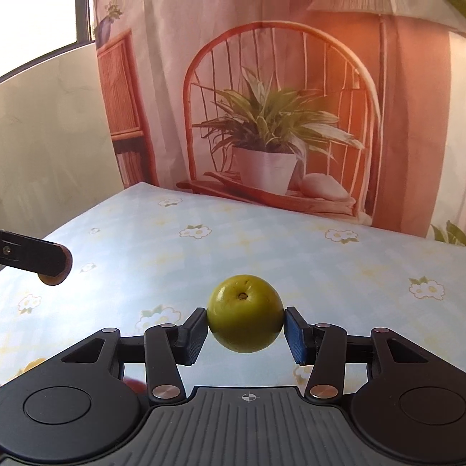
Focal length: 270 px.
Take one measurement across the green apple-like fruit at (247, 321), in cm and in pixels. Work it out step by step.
Real size ≈ 4.2 cm
Opposite edges: (232, 276), (257, 350)
Size in the image = sqrt((257 - 232)^2 + (350 - 276)^2) = 78 px
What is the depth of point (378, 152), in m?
0.376
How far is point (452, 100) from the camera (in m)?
0.262
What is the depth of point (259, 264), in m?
0.306
